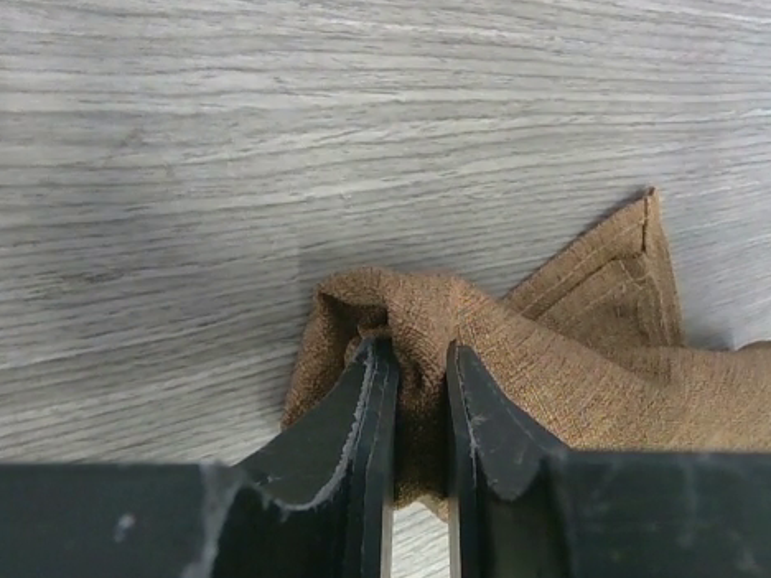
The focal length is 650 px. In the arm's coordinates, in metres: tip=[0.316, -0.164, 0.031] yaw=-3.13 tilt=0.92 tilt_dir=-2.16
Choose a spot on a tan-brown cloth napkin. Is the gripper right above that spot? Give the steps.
Tan-brown cloth napkin: pixel (584, 348)
Going straight down, the gripper lands at: (372, 338)
Error right in the image ≈ 0.060 m
Error up in the image ≈ -0.009 m
Image right, in the arm's axes = (cos(yaw), sin(yaw)) = (cos(-3.13), sin(-3.13)) = (-1.000, -0.012)
Image up, in the arm's axes = (-sin(yaw), cos(yaw)) = (0.012, -1.000)
Move = error right × image right + error up × image up = 0.060 × (-1.000, -0.012) + (-0.009) × (0.012, -1.000) = (-0.060, 0.008) m
Target = tip + move = (0.316, -0.164) + (-0.060, 0.008) = (0.256, -0.156) m
Length of the move = √((-0.060)² + 0.008²) = 0.061 m
Lined up (within 0.02 m)? 0.061 ≥ 0.02, so no
